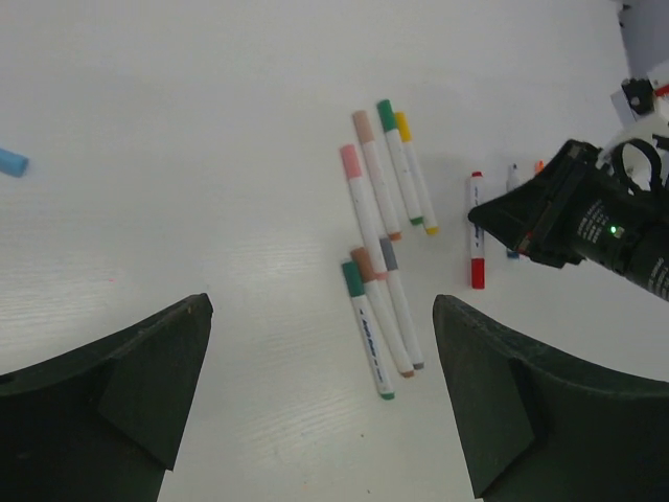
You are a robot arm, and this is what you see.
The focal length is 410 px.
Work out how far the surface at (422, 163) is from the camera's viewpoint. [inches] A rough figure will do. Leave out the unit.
16
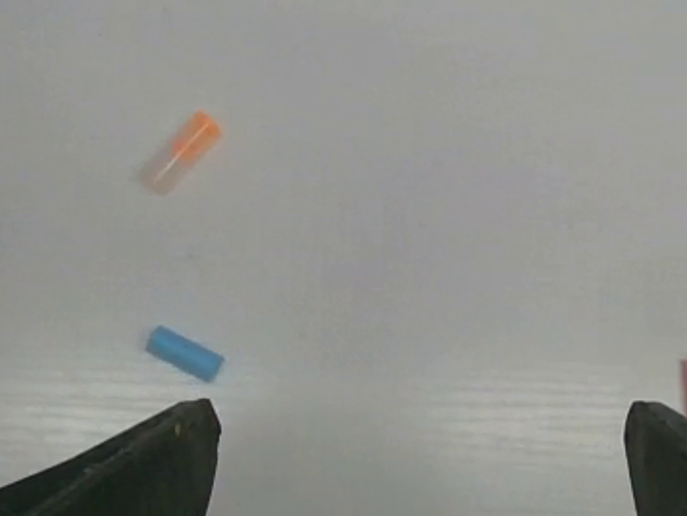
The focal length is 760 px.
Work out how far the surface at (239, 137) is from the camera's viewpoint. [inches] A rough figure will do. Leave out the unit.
14
